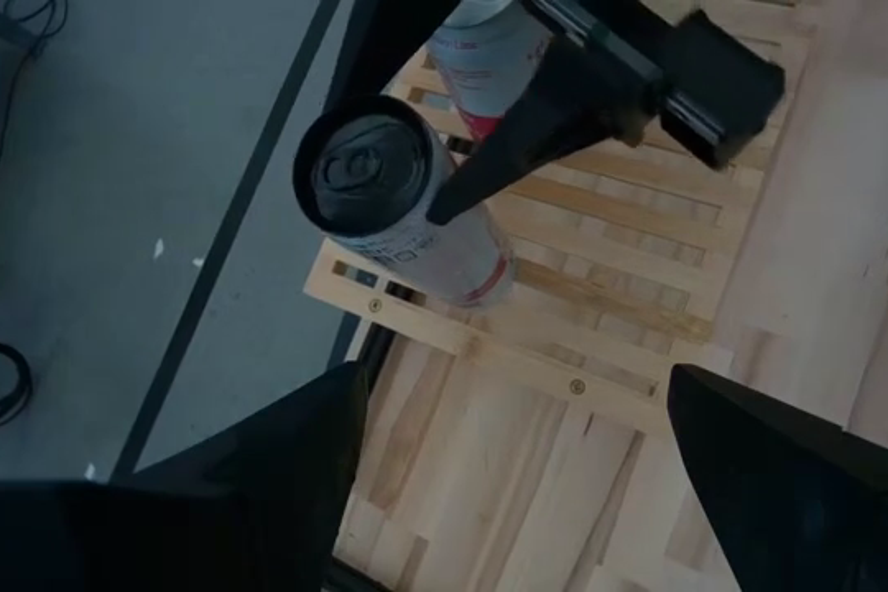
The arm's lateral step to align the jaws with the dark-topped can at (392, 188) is 4.2 cm to the left.
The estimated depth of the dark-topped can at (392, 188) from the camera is 18.6 cm.
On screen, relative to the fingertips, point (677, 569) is lower.
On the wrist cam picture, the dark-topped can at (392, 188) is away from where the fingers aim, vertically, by 2.9 cm up.
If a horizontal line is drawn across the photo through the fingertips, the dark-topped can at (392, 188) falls above it.
